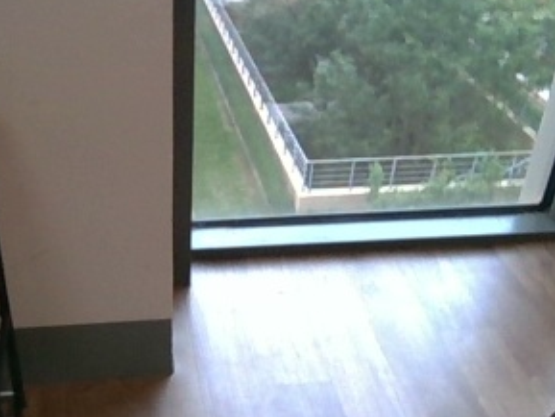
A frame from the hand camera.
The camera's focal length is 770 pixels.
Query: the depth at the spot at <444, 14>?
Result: About 1343 mm.
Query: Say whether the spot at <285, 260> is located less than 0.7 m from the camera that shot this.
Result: Nope.
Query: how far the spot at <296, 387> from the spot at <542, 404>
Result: Looks like 393 mm.
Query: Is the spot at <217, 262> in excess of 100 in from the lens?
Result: Nope.
